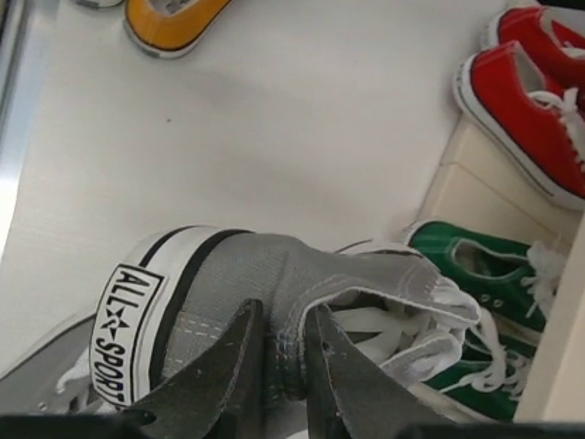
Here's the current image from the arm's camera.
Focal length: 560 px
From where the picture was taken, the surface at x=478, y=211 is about 0.572 m away.
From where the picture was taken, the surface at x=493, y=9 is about 0.639 m away.
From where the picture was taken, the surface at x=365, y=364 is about 0.097 m away.
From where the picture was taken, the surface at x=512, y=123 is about 0.550 m away.
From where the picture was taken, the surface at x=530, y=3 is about 0.623 m away.
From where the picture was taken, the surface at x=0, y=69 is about 0.441 m away.
